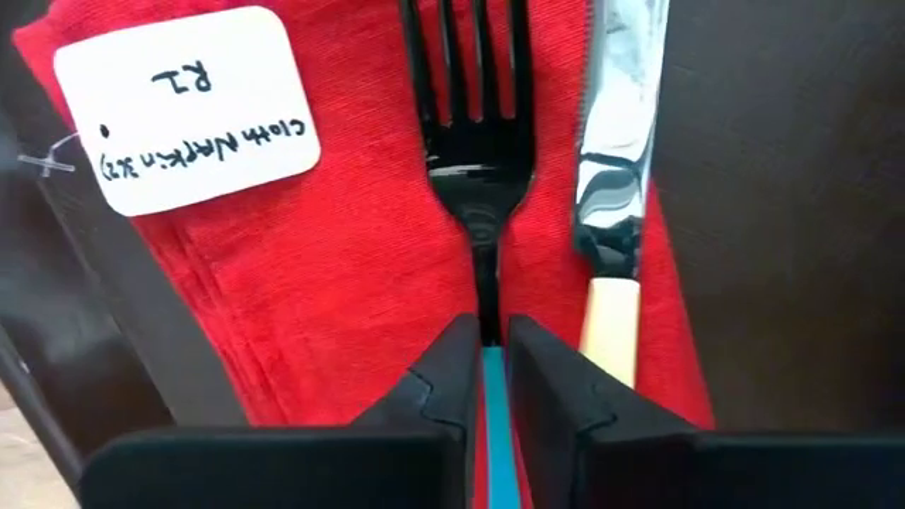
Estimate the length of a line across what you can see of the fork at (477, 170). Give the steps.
Physical size ≈ 2.5 cm
Endpoints: (427, 175), (533, 165)
Size in the image = √((533 - 427)² + (175 - 165)²) = 106 px
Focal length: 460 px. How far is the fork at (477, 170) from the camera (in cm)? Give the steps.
Depth = focal length · physical size / size in the image = 460 · 2.5 / 106 = 10.8 cm
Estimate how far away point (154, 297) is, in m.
0.134
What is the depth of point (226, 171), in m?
0.108
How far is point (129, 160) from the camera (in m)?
0.104
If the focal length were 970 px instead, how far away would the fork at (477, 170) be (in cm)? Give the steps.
Depth = focal length · physical size / size in the image = 970 · 2.5 / 106 = 22.9 cm
